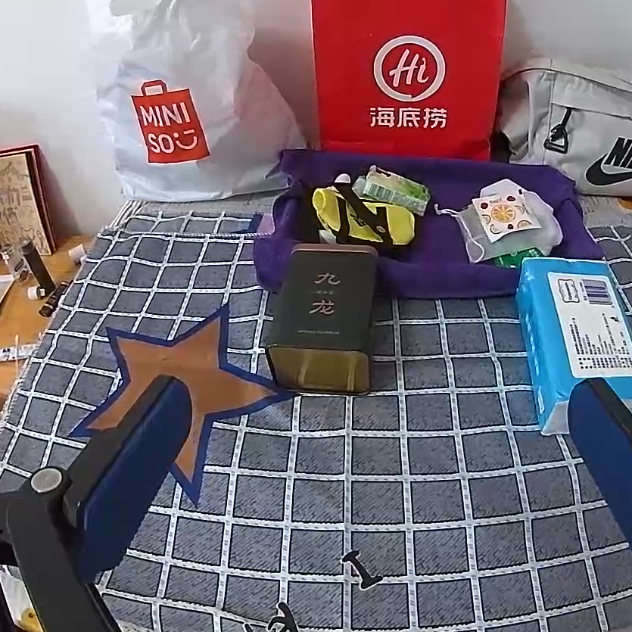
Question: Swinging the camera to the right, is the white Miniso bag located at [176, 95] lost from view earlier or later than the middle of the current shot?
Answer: earlier

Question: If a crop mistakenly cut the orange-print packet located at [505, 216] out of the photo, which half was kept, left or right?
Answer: left

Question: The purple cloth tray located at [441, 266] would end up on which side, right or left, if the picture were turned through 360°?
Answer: right

